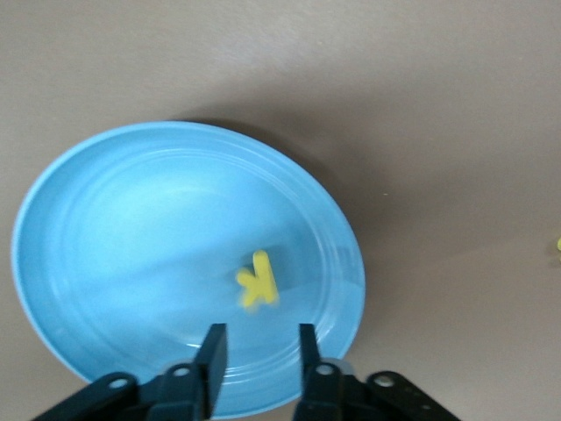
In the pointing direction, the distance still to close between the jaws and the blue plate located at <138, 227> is 37 mm.
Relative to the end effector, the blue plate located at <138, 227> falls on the left.
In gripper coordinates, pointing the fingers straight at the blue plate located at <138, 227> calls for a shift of 74 mm to the left and 51 mm up.
